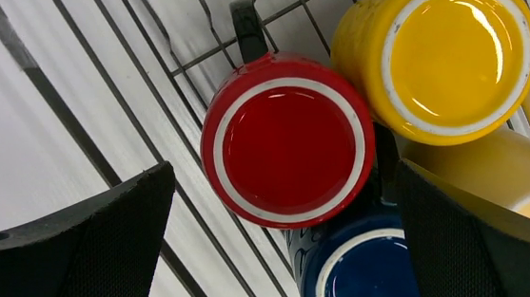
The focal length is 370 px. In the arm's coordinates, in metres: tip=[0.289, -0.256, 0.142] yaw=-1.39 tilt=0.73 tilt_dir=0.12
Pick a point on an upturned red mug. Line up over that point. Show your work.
Upturned red mug: at (285, 137)
Where the gripper would land: (279, 154)
Gap right in the picture ≈ 0.004 m
Gap up in the picture ≈ 0.008 m
Picture right, in the arm's axes = (cos(yaw), sin(yaw)) = (cos(-1.39), sin(-1.39)) = (0.180, -0.984)
Picture up, in the arm's axes = (-sin(yaw), cos(yaw)) = (0.984, 0.180)
Move = gap right · picture right + gap up · picture up = 0.004 · (0.180, -0.984) + 0.008 · (0.984, 0.180) = (0.009, -0.002) m
New position = tip + move = (0.289, -0.256) + (0.009, -0.002) = (0.298, -0.258) m
Distance to move = √(0.009² + (-0.002)²) = 0.009 m
Already lined up (within 0.02 m)? 0.009 < 0.02, so yes
